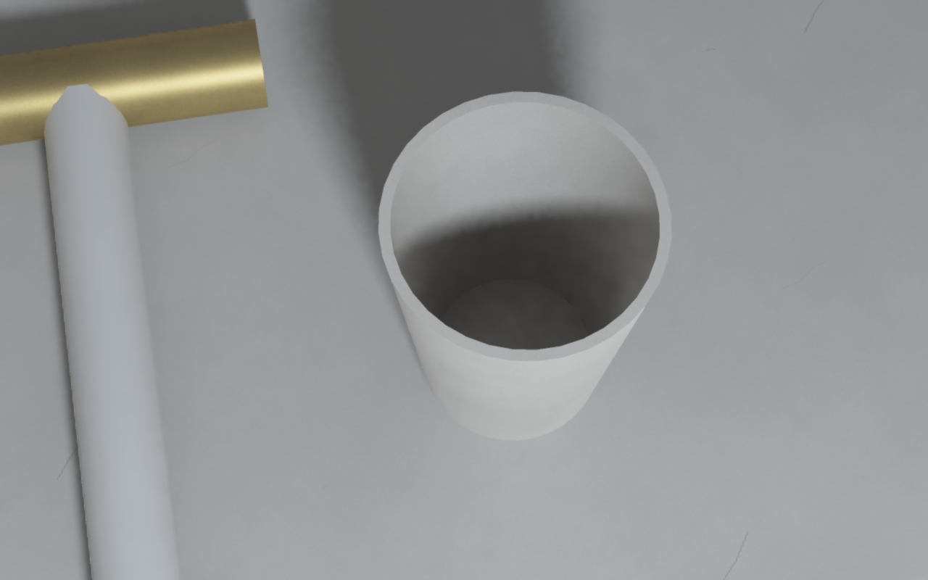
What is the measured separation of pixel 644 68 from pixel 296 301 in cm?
13.2

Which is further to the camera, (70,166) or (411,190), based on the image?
(70,166)

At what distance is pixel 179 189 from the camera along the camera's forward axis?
660 mm

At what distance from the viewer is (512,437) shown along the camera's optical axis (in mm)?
628

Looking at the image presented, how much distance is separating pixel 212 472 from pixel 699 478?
141 millimetres

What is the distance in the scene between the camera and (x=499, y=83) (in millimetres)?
675

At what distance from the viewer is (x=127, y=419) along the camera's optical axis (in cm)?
60.6

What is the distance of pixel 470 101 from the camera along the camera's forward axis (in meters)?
0.562

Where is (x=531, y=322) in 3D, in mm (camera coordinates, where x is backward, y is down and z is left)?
(-641, 10, -20)

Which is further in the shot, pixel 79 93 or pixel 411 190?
pixel 79 93

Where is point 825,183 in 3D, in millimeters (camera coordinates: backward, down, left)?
(-664, -32, -110)

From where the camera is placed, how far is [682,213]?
2.163 feet

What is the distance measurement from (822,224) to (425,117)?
4.94 inches

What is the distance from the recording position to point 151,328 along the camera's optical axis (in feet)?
2.058

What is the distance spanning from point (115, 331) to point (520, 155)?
12.7 centimetres

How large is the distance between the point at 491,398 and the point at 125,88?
154 millimetres

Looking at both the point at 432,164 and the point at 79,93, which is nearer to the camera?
the point at 432,164

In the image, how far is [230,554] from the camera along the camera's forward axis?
0.618 m

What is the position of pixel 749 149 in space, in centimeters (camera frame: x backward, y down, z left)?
(-66.8, -4.3, -8.8)

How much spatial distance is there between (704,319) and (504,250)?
6.5 centimetres

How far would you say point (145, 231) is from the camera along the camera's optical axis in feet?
2.147
